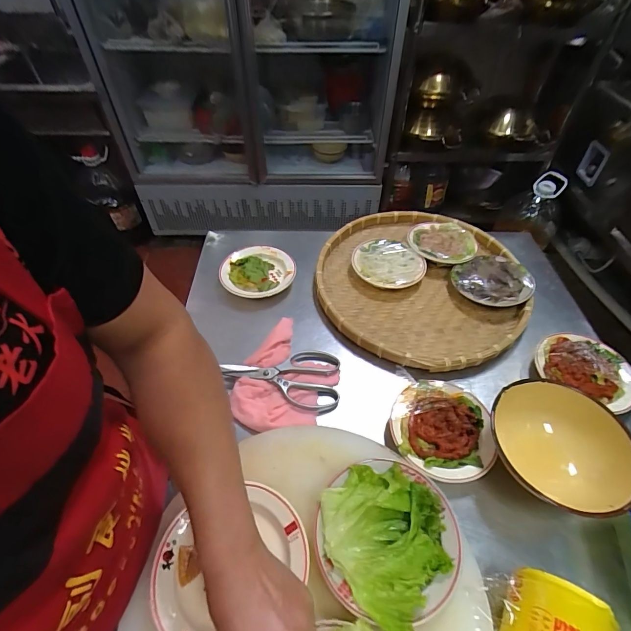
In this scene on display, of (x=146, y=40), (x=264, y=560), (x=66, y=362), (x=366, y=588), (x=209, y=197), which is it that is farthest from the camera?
(x=209, y=197)

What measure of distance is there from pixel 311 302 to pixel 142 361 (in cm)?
39.8

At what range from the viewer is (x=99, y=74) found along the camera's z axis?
967 mm

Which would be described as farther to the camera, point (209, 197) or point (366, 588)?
point (209, 197)

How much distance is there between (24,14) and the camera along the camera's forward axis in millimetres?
902

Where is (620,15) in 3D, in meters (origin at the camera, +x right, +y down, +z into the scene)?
(0.867, -0.853, 1.024)

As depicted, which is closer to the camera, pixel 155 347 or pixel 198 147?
pixel 155 347

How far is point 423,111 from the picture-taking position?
1.087 meters

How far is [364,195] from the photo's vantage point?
1.313m

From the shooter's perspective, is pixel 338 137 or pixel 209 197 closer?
pixel 338 137

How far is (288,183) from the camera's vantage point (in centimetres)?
126.3

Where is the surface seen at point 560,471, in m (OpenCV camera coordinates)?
(0.316, 0.201, 0.458)

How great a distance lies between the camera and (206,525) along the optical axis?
0.973 feet

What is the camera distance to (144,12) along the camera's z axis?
800mm

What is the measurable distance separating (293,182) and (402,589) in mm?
1183

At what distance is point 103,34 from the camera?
87.9cm

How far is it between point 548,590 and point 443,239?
59.5 cm

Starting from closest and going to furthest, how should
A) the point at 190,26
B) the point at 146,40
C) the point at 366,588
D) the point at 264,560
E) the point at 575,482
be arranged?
the point at 264,560
the point at 366,588
the point at 575,482
the point at 190,26
the point at 146,40

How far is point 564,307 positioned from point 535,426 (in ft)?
0.969

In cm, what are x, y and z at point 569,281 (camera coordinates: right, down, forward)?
(108.0, -14.5, 151.8)

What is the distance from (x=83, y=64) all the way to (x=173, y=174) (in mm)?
352

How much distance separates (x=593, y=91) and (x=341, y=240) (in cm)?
96.9

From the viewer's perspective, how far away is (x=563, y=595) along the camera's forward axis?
0.340 metres
